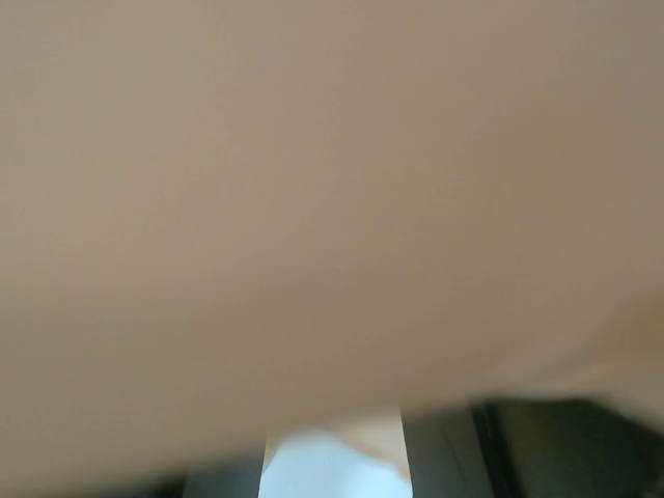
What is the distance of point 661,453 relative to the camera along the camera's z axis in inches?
1.19
